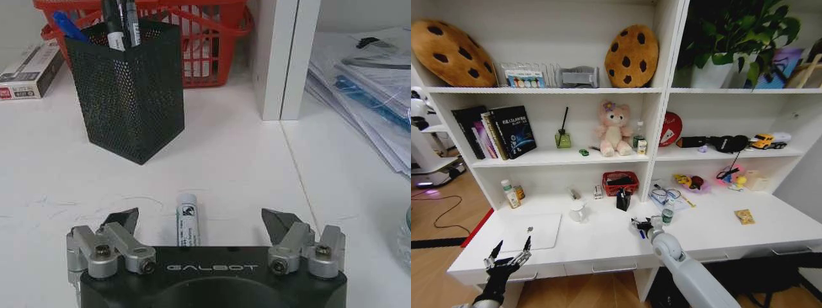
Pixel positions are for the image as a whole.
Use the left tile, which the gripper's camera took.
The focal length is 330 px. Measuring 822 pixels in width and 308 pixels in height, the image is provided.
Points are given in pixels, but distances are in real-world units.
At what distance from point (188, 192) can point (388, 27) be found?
464mm

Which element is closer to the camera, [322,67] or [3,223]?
[3,223]

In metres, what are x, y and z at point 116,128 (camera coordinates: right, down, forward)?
(-0.079, -0.023, 0.288)

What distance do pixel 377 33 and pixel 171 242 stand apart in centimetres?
45.1

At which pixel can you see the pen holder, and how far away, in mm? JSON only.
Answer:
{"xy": [127, 89], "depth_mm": 254}

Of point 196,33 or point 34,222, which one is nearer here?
point 34,222

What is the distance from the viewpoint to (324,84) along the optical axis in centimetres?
38.6

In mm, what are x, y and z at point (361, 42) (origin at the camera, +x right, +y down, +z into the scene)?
(205, -147, 440)

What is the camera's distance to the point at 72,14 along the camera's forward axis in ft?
1.106

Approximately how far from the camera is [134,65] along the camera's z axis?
0.245 m

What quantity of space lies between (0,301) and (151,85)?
0.184 meters

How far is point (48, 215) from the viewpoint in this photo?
0.825ft

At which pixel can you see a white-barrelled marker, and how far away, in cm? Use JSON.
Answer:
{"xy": [187, 219], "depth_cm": 22.9}

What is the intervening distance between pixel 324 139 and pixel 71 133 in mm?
256

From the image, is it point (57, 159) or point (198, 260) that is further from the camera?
point (57, 159)

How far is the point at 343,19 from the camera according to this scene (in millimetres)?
522

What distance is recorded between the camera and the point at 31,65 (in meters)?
0.418

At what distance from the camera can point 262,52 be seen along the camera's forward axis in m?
0.346

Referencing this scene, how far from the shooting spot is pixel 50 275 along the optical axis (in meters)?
0.212
